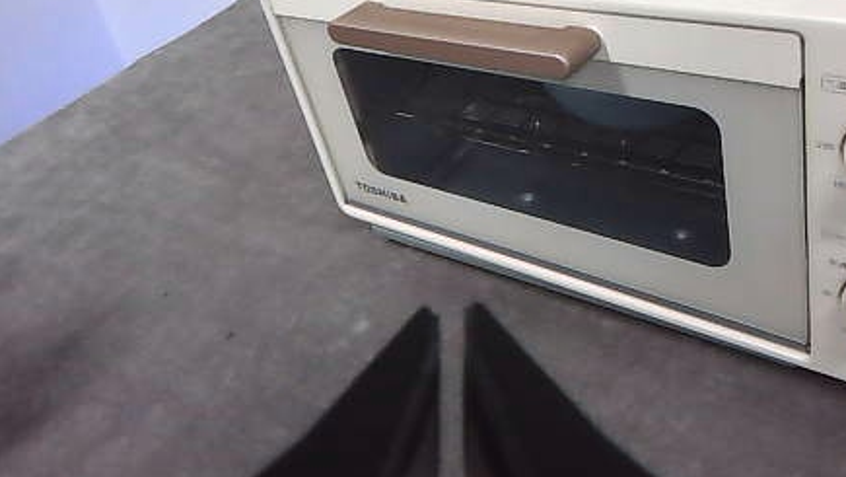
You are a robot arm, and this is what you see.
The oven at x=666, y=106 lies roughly 25.4 centimeters from the fingertips.
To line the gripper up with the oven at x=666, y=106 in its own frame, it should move 8.9 centimeters right and 5.2 centimeters down.
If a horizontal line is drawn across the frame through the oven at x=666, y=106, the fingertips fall below it.
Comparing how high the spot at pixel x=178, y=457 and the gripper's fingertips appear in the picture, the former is lower.
